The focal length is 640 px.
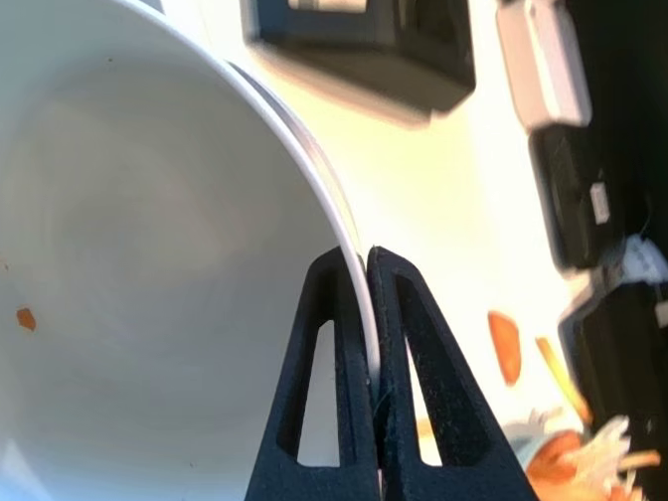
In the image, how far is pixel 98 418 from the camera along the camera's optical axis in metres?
0.164

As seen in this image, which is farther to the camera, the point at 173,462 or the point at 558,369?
the point at 558,369

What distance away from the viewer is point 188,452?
0.532 feet

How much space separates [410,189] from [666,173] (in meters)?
0.276

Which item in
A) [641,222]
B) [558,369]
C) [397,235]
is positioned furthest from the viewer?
[641,222]

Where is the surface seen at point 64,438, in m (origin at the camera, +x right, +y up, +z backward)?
(-0.070, -0.049, -0.160)

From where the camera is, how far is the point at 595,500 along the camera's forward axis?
36.9cm

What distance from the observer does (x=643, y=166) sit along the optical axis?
543 mm

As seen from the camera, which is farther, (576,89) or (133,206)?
(576,89)

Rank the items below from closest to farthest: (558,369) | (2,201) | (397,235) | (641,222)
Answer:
(2,201)
(397,235)
(558,369)
(641,222)

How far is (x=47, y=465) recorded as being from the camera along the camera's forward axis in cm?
15.5

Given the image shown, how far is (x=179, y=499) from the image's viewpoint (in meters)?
0.155

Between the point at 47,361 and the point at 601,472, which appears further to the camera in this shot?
the point at 601,472

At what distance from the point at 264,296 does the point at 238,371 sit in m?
0.023

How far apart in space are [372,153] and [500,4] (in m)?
0.197

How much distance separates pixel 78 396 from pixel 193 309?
0.039 meters

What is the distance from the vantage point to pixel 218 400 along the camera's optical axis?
0.165 meters

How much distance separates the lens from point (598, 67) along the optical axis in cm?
55.4

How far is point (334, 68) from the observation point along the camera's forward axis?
1.019 feet

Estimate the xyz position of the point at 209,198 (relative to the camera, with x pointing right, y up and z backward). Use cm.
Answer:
(-3.0, 1.2, -15.0)

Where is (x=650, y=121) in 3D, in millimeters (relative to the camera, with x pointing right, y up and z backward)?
(257, 104, -536)

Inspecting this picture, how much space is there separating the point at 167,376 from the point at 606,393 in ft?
1.272

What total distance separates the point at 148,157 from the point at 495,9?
394 millimetres
